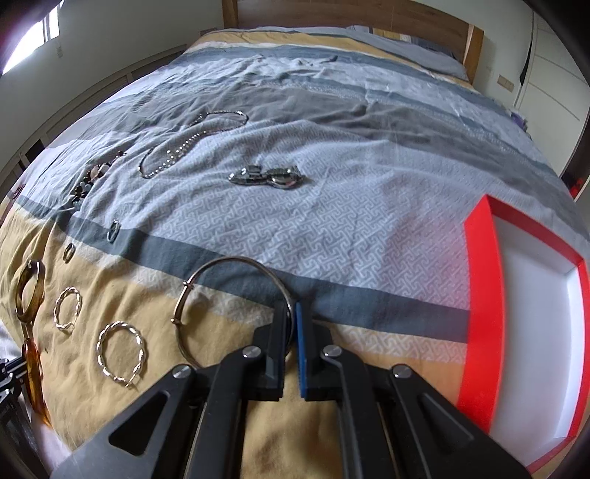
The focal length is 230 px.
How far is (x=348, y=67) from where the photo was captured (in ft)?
1.57

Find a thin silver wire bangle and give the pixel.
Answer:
(207, 272)

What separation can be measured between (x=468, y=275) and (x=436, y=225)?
0.158 ft

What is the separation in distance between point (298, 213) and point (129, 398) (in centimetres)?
16.6

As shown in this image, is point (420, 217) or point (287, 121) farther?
point (287, 121)

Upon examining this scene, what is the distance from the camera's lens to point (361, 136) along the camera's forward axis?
0.22 meters

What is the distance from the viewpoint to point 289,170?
0.18 metres

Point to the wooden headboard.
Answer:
(332, 14)

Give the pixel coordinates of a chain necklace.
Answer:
(184, 147)

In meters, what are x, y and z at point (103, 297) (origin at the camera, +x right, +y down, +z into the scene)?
(-0.134, 0.035, 0.117)

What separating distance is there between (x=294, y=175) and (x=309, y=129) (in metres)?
0.08

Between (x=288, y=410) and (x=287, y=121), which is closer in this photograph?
(x=288, y=410)

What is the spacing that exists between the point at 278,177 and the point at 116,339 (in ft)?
0.56

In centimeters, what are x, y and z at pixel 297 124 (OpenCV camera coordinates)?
(0.7, -13.6, 22.4)

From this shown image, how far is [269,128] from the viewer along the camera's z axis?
22.1 centimetres

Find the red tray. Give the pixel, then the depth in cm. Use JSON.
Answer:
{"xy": [483, 294], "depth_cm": 10.0}

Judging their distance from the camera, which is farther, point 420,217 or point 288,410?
point 420,217

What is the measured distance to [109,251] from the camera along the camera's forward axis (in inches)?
5.52

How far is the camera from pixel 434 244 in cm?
14.4

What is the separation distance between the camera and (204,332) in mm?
111

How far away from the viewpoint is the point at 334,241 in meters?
0.15

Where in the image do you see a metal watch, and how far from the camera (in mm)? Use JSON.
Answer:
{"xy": [269, 177], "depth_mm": 182}
